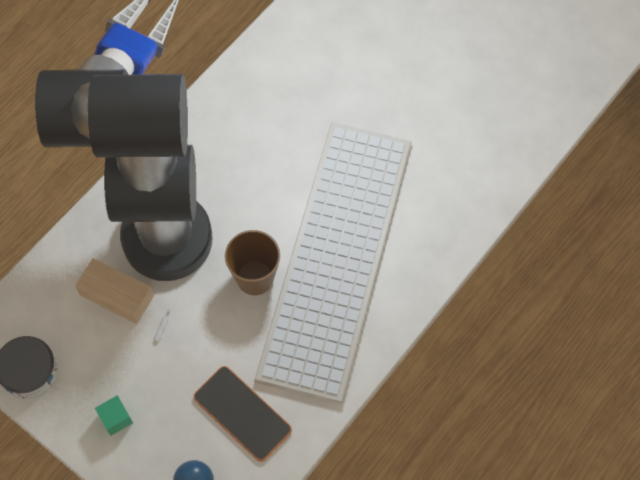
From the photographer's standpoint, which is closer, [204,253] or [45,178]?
[204,253]

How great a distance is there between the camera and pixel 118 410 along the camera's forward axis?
65.13 inches

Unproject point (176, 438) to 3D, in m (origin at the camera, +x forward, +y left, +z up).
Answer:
(1.677, 0.203, -0.280)

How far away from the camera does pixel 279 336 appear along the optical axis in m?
1.719

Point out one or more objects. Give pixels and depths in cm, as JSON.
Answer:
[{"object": "block", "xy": [114, 290], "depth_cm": 171.9}, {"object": "cube", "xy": [113, 415], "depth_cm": 165.1}]

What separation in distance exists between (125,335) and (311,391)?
286mm

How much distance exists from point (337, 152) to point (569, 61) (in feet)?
1.366

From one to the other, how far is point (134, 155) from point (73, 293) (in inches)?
13.79

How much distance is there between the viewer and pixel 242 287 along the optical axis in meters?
1.730

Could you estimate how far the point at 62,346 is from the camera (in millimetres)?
1728

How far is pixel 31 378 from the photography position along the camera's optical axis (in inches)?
65.86

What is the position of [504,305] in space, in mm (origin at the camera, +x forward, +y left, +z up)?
(2601, -404, -144)

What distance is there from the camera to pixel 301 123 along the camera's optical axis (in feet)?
6.148

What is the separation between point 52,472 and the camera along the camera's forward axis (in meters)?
2.452

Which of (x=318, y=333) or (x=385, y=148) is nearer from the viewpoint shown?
(x=318, y=333)

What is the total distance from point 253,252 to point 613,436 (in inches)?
43.22

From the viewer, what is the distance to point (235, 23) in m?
2.879

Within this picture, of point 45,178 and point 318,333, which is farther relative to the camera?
point 45,178
